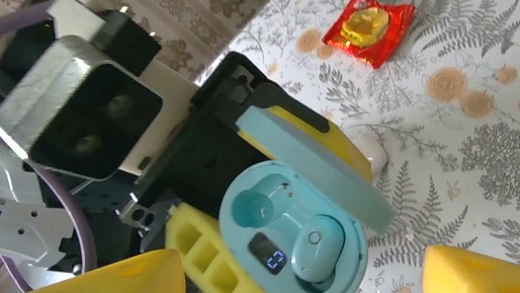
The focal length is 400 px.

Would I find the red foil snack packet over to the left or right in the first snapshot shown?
right

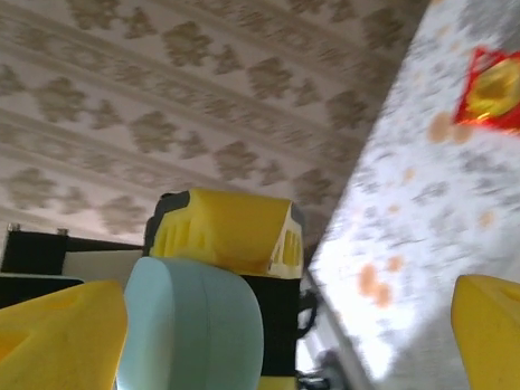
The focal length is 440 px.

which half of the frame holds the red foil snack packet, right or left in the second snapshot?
right

